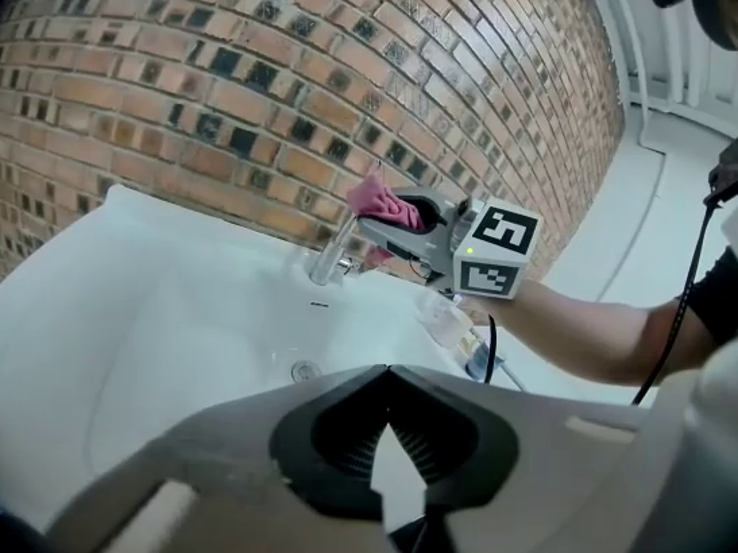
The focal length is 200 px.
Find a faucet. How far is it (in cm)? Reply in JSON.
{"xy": [331, 259], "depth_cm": 43.3}
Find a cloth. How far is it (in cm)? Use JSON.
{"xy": [370, 200], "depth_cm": 22.9}
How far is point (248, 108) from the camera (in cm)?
28.6
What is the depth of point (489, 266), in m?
0.167
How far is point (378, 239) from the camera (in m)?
0.240
